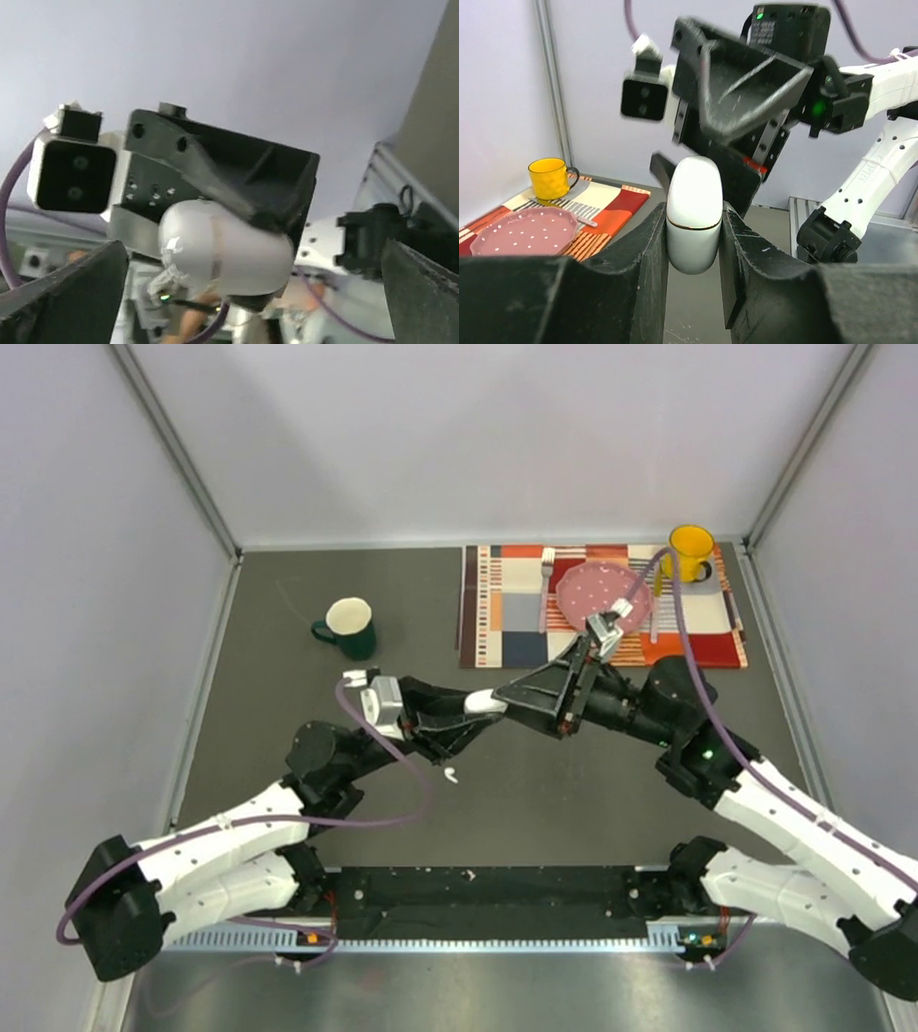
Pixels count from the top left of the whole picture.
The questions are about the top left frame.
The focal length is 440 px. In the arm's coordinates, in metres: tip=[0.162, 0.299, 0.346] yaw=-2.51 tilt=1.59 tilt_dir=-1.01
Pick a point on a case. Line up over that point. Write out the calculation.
Case: pixel (226, 244)
Going straight down, the gripper lands at: (254, 249)
Error right in the picture ~ 0.007 m, after correcting for the viewing angle (in raw pixels, the point is left of the landing spot)
Error up in the picture ~ -0.006 m
Picture right, in the arm's axes = (cos(yaw), sin(yaw)) = (cos(-2.51), sin(-2.51)) = (-0.807, -0.590)
Picture up, in the arm's axes = (-sin(yaw), cos(yaw)) = (0.590, -0.807)
Move = error right * picture right + error up * picture up = 0.007 * (-0.807, -0.590) + (-0.006) * (0.590, -0.807) = (-0.009, 0.001) m
Goal = tip + move = (0.162, 0.299) + (-0.009, 0.001) = (0.153, 0.300) m
Length of the move = sqrt((-0.009)**2 + 0.001**2) = 0.009 m
Lined up to begin with (within 0.02 m)? 0.009 < 0.02, so yes
